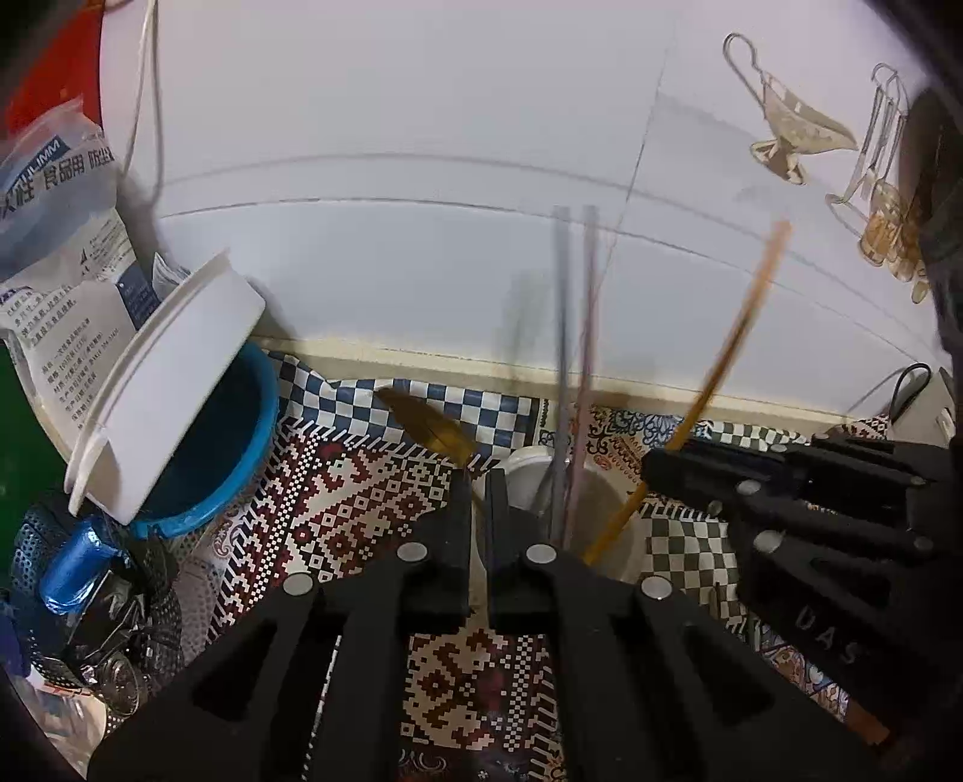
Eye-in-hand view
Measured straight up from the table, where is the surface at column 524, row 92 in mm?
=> It's 245 millimeters up.
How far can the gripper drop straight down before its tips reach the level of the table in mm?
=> The drop is 132 millimeters.
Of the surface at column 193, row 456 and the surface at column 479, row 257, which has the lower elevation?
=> The surface at column 193, row 456 is lower.
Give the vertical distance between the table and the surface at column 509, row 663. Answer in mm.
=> It's 0 millimeters up.
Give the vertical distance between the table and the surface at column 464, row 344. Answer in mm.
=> Its height is 56 millimeters.
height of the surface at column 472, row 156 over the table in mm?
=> Its height is 202 millimeters.
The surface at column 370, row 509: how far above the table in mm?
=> It's 0 millimeters up.
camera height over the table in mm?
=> The camera is at 253 millimeters.
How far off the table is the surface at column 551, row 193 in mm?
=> It's 185 millimeters up.
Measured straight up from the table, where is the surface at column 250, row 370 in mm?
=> Its height is 52 millimeters.
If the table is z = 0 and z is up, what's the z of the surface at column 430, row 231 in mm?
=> It's 149 millimeters up.
